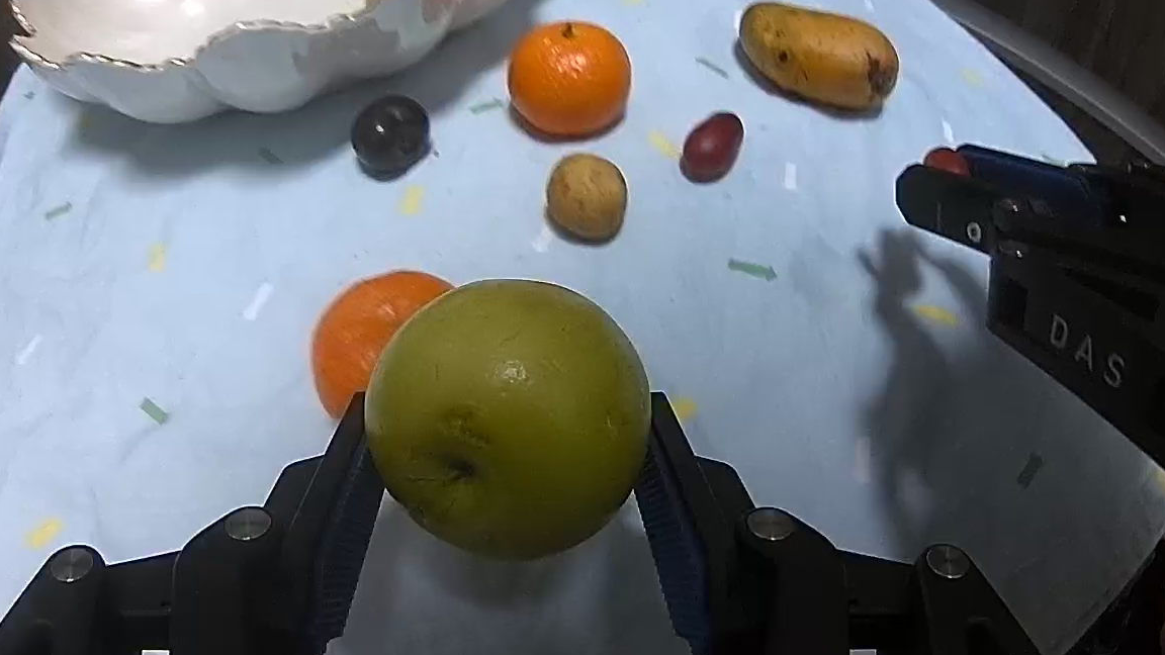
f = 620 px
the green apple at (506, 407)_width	4.5 cm
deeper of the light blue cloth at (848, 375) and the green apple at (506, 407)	The light blue cloth
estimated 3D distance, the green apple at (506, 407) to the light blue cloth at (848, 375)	12.9 cm
